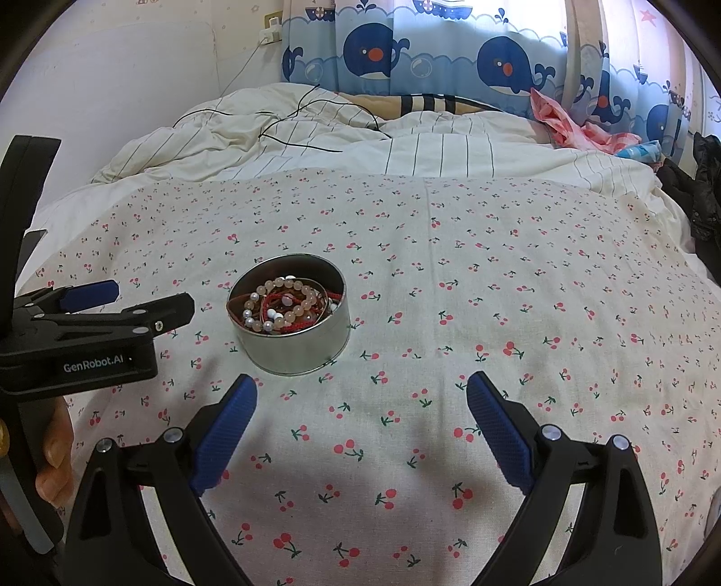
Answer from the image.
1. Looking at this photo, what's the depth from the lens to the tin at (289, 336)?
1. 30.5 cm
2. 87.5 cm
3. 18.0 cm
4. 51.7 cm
3
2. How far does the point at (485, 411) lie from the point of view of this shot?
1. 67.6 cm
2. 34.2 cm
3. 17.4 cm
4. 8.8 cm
4
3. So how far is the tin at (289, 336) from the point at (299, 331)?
0.8 cm
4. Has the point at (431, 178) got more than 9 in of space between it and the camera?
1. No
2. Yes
2
